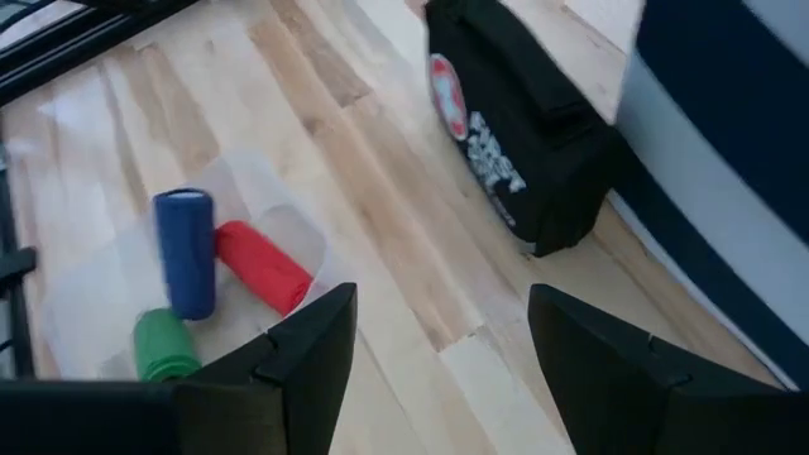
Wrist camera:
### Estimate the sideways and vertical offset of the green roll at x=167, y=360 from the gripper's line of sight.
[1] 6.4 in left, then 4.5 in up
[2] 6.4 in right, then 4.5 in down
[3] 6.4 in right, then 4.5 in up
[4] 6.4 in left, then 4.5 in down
[4]

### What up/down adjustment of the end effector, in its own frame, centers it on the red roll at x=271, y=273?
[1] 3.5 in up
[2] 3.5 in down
[2]

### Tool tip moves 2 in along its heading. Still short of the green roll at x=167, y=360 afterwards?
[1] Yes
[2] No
[1]

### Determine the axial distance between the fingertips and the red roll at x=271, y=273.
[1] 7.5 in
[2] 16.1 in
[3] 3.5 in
[1]

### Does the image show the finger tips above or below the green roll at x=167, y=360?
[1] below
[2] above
[2]

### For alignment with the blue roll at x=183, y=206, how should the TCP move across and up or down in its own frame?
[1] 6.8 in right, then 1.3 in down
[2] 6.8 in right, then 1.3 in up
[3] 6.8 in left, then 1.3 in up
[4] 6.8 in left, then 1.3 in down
[4]

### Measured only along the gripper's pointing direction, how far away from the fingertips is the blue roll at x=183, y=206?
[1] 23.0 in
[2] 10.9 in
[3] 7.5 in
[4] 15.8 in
[3]

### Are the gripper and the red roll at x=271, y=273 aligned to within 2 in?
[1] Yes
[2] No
[2]

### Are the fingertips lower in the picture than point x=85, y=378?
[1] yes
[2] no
[2]

